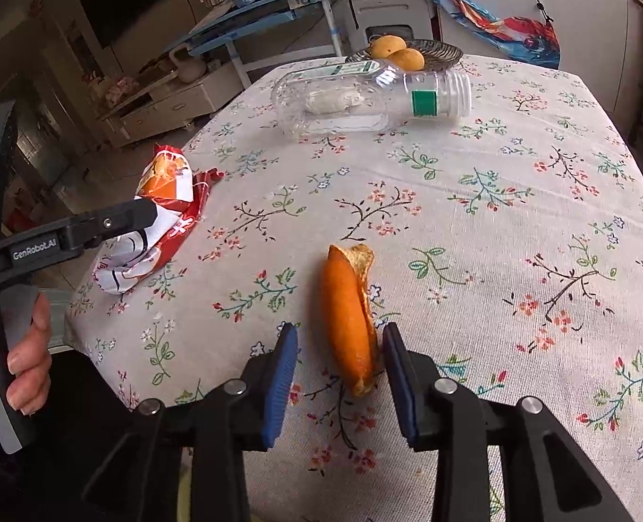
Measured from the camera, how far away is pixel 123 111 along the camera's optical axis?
169.0 centimetres

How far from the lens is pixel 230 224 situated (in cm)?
20.4

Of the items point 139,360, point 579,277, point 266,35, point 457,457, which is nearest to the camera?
point 457,457

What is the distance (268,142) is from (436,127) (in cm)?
15.5

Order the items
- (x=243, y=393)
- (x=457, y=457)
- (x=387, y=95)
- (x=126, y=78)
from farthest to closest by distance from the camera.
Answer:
(x=126, y=78), (x=387, y=95), (x=243, y=393), (x=457, y=457)

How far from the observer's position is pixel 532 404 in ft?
0.191

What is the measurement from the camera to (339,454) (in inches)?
3.87

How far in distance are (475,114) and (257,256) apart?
217mm

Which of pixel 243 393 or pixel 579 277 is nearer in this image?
pixel 243 393

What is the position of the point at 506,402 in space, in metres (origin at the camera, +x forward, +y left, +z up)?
(0.089, -0.073, -0.057)

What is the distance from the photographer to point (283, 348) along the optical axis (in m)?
0.098

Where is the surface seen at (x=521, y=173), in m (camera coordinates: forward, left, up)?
(0.155, -0.133, 0.059)

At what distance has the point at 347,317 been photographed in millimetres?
116

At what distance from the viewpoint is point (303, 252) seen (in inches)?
6.63

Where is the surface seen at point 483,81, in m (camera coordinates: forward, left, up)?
(0.241, -0.176, 0.202)

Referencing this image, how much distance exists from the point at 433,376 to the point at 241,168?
231mm

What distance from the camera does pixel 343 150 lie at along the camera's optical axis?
219 millimetres

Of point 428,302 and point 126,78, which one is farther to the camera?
point 126,78

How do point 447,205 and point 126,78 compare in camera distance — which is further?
point 126,78

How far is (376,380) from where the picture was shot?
11.4 centimetres

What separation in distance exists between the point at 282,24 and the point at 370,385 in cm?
163.4

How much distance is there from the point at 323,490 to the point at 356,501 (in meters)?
0.014

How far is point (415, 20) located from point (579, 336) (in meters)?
1.195
